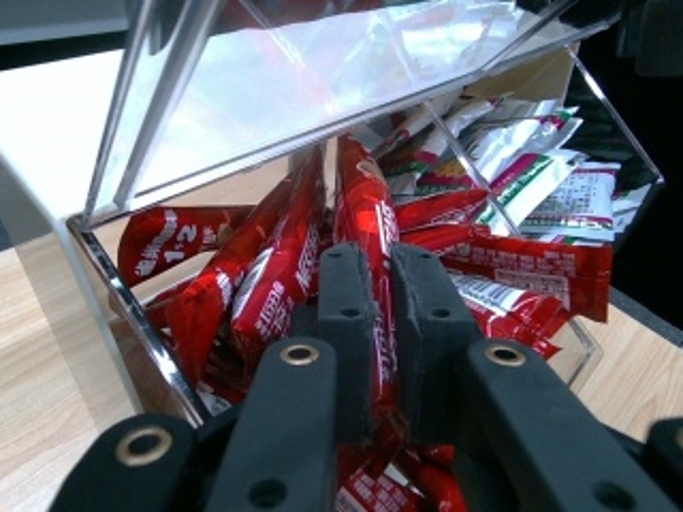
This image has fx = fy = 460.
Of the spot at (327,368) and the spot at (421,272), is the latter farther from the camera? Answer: Yes
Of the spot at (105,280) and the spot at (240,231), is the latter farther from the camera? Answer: Yes
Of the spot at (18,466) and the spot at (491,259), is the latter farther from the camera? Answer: No
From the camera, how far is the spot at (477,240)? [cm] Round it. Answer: About 16 cm
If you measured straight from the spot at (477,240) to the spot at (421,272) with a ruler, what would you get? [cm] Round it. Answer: About 8 cm
